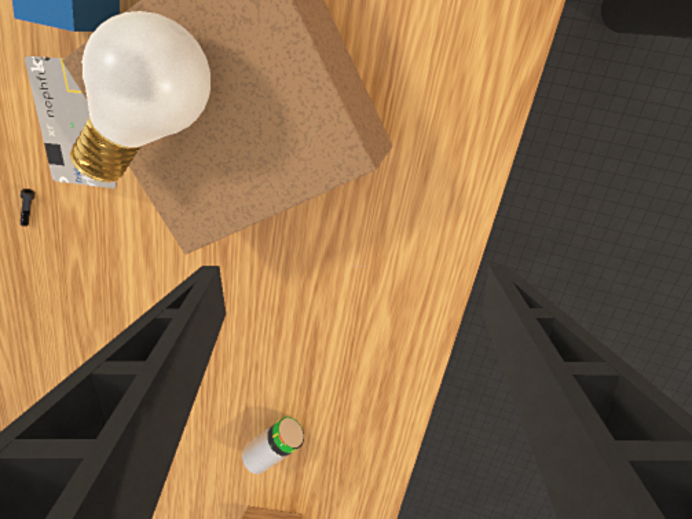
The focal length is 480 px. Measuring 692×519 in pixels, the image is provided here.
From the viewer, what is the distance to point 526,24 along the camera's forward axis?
0.237 meters

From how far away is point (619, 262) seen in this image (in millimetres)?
1026

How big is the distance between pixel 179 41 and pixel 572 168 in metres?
0.938

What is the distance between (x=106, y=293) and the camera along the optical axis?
1.279 ft

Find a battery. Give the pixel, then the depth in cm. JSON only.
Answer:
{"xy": [273, 445], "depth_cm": 38.1}

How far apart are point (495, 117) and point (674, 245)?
935mm

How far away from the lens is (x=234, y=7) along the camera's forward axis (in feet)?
0.708

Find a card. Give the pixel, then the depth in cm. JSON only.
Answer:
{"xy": [59, 116], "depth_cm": 32.7}

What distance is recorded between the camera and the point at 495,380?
4.048 ft

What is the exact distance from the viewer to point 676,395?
44.45 inches

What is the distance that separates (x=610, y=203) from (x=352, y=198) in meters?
0.866

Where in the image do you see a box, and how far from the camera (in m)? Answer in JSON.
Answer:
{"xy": [263, 94], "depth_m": 0.230}

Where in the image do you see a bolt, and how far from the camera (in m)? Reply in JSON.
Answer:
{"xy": [26, 205], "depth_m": 0.362}

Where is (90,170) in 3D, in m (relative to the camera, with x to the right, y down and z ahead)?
(-0.122, -0.043, 0.229)

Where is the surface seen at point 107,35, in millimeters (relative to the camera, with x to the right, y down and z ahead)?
(-95, -89, 188)

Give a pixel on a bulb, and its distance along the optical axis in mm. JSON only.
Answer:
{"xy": [136, 90], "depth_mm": 191}

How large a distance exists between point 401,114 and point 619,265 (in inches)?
37.09

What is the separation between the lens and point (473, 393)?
1267mm

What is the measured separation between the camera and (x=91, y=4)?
0.864 ft
